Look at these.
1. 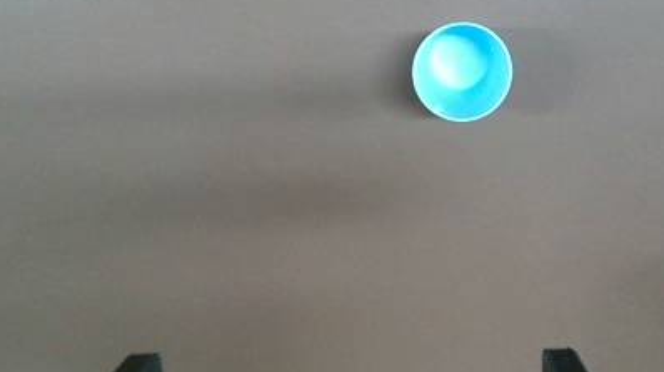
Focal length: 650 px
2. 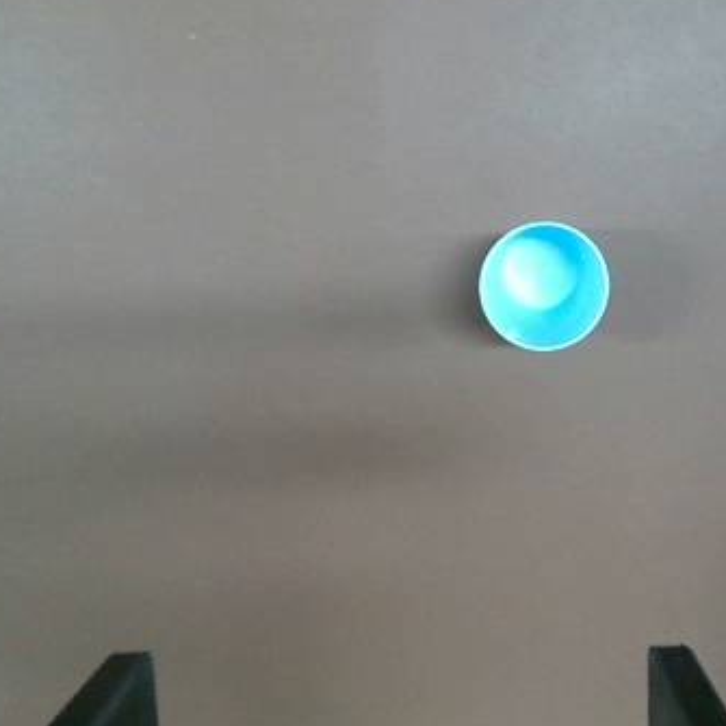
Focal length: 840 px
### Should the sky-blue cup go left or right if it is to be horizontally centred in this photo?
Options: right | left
left

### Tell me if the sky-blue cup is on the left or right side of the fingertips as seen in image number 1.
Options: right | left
right

